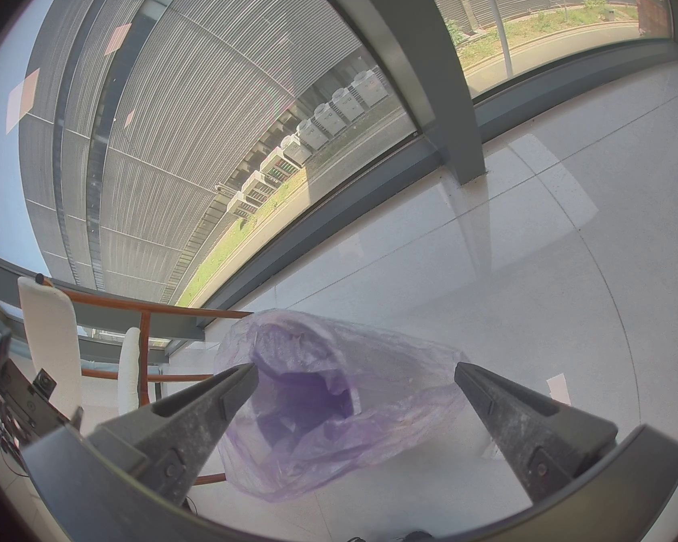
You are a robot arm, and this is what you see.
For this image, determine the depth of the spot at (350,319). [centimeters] 46.1
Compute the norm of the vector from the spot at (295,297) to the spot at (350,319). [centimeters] 20.4
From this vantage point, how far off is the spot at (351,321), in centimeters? 45.8
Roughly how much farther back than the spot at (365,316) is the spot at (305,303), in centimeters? 12.8
